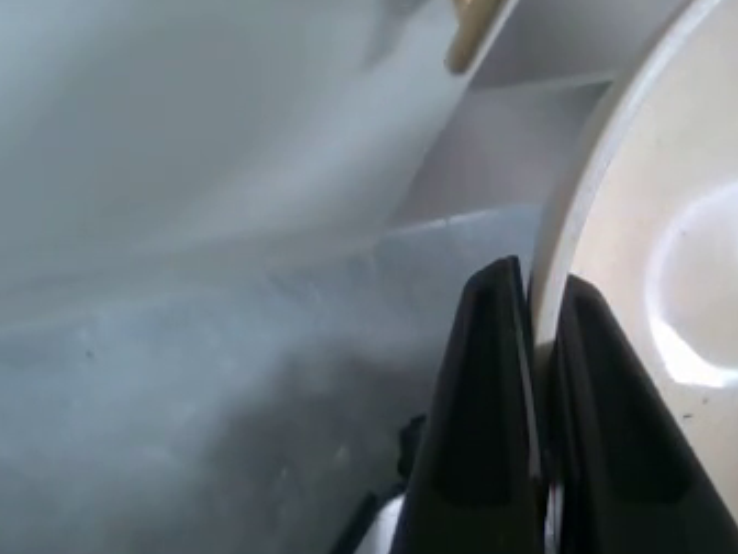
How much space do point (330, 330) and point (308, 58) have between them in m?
0.52

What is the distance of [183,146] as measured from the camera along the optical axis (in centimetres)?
38.3

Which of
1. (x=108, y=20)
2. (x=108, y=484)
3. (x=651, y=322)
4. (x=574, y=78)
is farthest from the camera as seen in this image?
(x=108, y=484)

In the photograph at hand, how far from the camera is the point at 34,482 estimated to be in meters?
0.73

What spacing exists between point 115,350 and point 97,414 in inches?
2.58

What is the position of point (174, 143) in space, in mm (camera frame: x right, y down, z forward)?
(-94, -65, 378)

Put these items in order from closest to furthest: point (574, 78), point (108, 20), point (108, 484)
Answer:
point (108, 20) < point (574, 78) < point (108, 484)

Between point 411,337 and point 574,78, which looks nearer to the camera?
point 574,78

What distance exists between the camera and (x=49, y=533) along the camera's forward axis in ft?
2.40

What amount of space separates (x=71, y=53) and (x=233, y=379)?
21.34 inches

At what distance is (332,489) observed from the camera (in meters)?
0.78

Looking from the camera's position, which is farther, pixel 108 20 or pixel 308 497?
pixel 308 497

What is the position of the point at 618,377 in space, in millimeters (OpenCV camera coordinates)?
(33, 13, 91)

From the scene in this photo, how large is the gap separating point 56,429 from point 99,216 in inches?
14.59

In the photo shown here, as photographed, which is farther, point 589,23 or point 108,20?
point 589,23

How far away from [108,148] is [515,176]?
502 millimetres

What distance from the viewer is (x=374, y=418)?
0.81 m

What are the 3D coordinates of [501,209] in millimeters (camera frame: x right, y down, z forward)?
(165, -82, 865)

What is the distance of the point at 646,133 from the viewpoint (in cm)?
14.1

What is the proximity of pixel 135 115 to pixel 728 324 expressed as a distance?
268mm

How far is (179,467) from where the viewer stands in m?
0.76

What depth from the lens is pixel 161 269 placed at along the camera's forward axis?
0.64 m

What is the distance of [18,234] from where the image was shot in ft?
1.49
